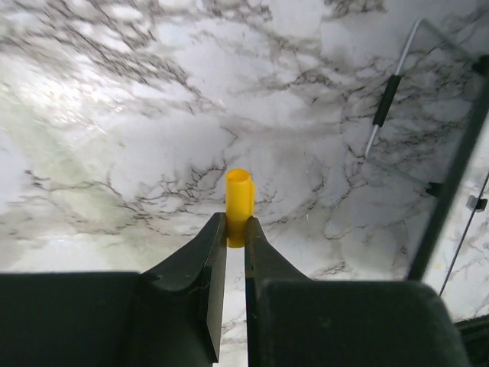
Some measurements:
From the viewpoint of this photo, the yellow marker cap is 12.9 cm away.
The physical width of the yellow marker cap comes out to 1.3 cm.
